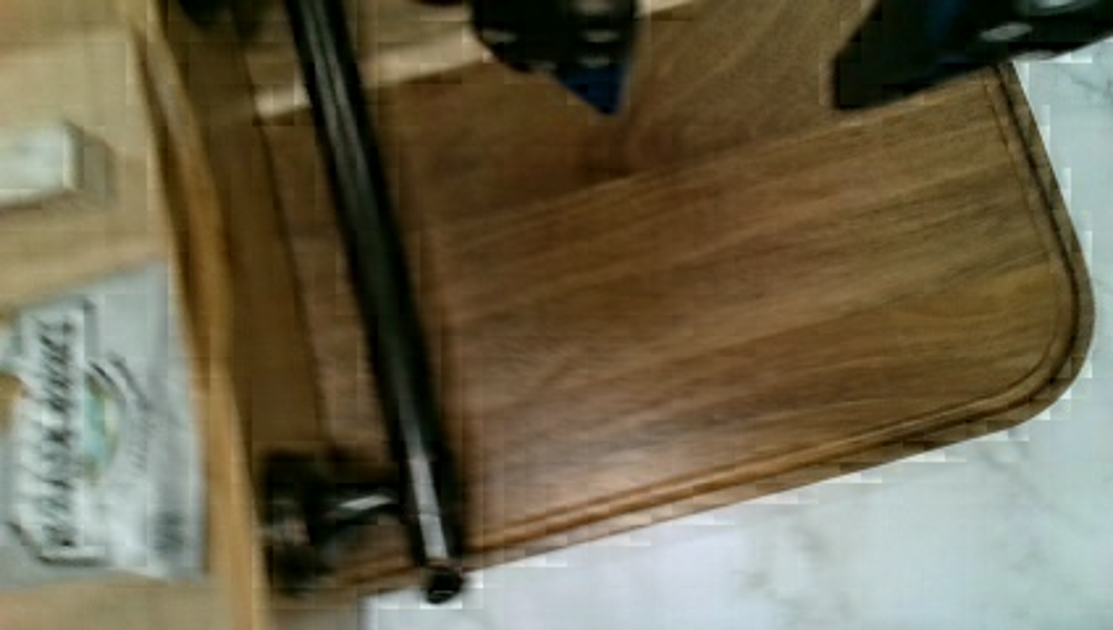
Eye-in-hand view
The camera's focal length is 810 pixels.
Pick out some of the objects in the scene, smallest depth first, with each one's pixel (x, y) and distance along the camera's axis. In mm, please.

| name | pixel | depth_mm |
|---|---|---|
| white plastic bag | [101, 471] | 306 |
| white block | [56, 161] | 323 |
| brown wooden cutting board | [633, 321] | 357 |
| wooden drawer | [108, 69] | 363 |

